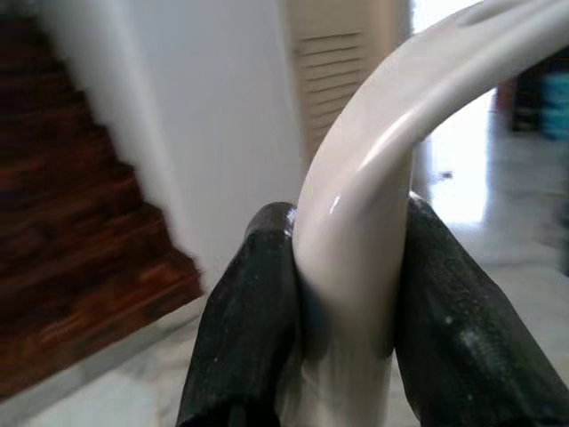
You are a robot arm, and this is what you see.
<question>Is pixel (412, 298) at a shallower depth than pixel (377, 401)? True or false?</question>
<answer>True.</answer>
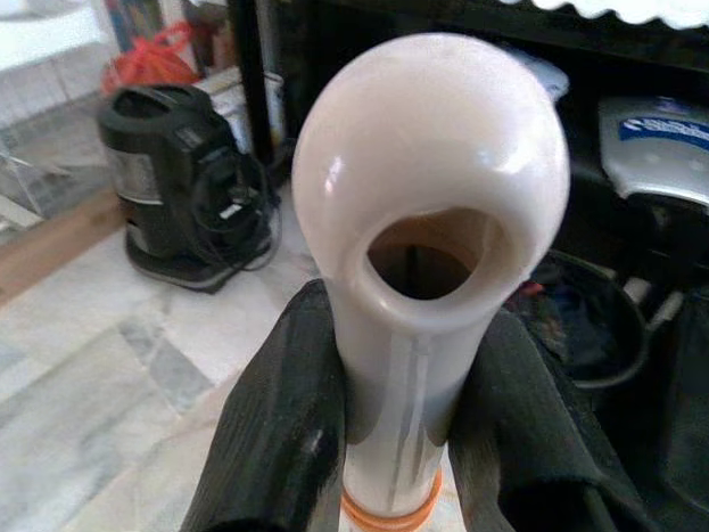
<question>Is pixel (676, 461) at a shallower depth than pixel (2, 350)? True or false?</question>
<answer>True.</answer>
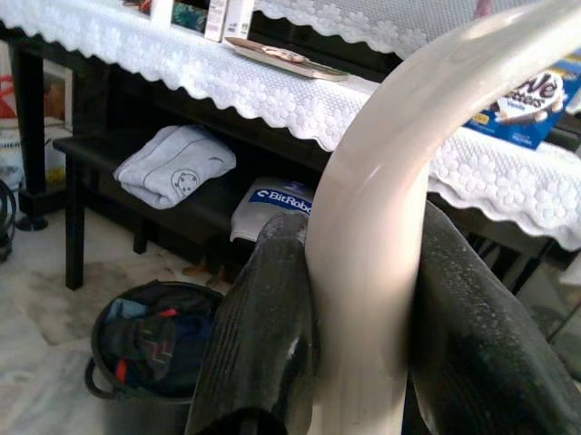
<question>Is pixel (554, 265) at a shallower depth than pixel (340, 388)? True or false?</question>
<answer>False.</answer>
